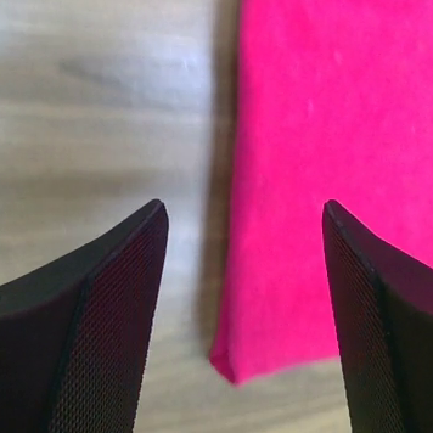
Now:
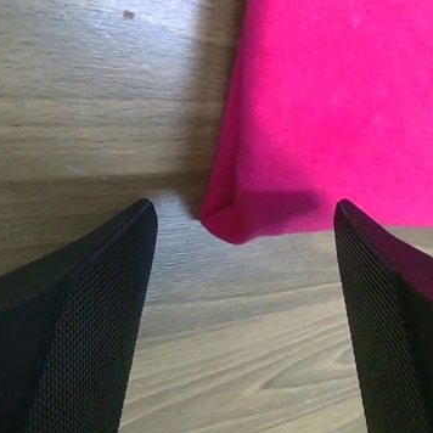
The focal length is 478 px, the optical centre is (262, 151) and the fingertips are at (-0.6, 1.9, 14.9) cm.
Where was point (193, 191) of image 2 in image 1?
[207, 342]
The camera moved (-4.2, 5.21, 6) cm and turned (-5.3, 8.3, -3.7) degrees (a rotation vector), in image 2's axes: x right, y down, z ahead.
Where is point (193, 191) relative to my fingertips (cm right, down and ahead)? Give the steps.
Match in image 1: (207, 342)
Lens distortion: small
With the camera's turn undone = (207, 342) rotated by (5.3, -8.3, 3.7) degrees = (127, 291)
Disparity in y = 291 - 191 = 100 px
Pixels from centre = 291 - 151 = 140 px
Depth = (focal length × move down - pixels from centre × move ahead) / disparity = (478 × 5.21 - 140 × 6) / 100 = (2490.38 - 840) / 100 = 1650.38 / 100 = 16.5 cm
Right of the camera = (x - centre x) × depth / focal length = (193 - 262) × 16.5 / 478 = -2.4 cm
Down from the camera = (y - centre y) × depth / focal length = (191 - 151) × 16.5 / 478 = 1.4 cm
Offset = (right, down, depth) - fingertips = (-2.4, 1.4, 16.5) - (-0.6, 1.9, 14.9) = (-1.8, -0.5, 1.6) cm
Between the fingers? maybe
